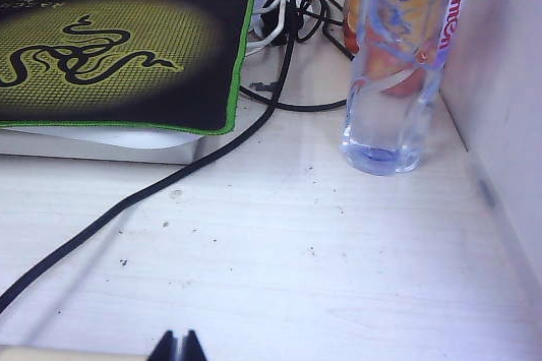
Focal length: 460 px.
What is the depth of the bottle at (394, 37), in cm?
27.0
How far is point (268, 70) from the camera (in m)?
0.466
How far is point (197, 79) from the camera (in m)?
0.319
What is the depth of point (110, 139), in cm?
28.8
